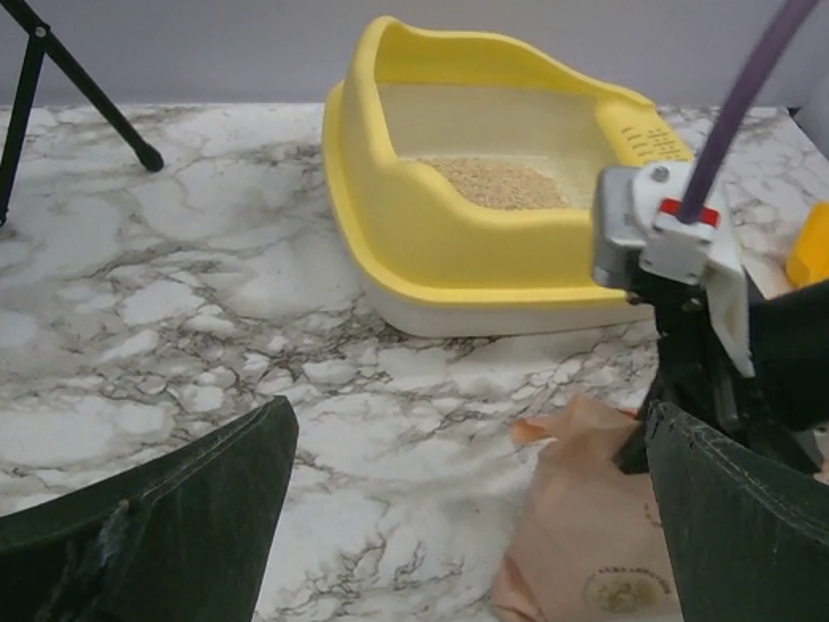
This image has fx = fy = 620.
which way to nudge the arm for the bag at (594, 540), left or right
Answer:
right
